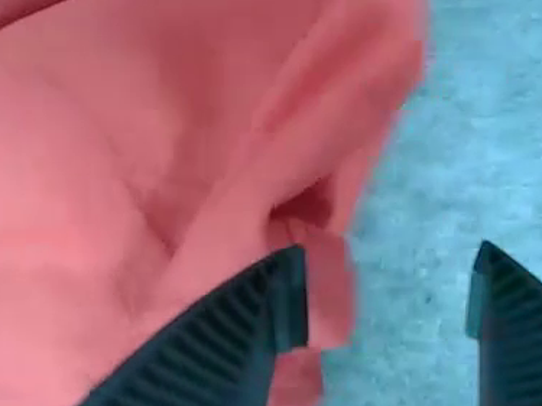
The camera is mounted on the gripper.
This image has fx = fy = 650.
Depth of the surface at <499, 5> from the viewer?
(1) 6 in
(2) 12 in
(3) 3 in
(4) 2 in
Answer: 1
the depth at the surface at <80, 220>?
(1) 4 in
(2) 8 in
Answer: 2
Looking at this photo, what's the depth of the surface at <149, 244>?
(1) 4 in
(2) 8 in
Answer: 2
I'd like the distance from the camera to the surface at <480, 175>.
(1) 7 in
(2) 4 in
Answer: 1
depth of the surface at <158, 188>
(1) 8 in
(2) 12 in
Answer: 1
Find the depth of the surface at <41, 51>.
(1) 2 in
(2) 4 in
(3) 13 in
(4) 7 in
Answer: 4
How much distance separates the camera from the surface at <409, 168>?
(1) 7 in
(2) 3 in
Answer: 1
